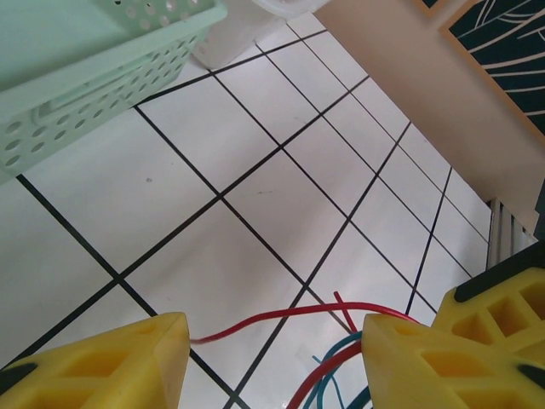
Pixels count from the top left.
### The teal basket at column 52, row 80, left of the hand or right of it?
left

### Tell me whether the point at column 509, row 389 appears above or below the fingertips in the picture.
below

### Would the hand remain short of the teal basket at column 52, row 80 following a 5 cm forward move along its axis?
yes

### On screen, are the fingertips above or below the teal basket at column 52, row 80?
below

